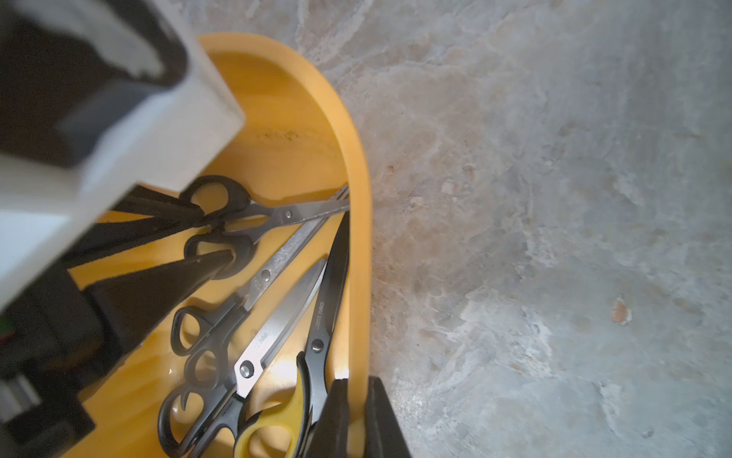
From the camera, how far is point (607,252)? (in centimetres) A rough figure will do.
12
From the camera, how far is point (405,160)? (in centimetres) A rough figure will do.
14
From the camera, how far is point (601,437)? (in centimetres) A rough figure will do.
12
From the camera, how far is point (450,33)? (in centimetres) A rough figure will do.
13
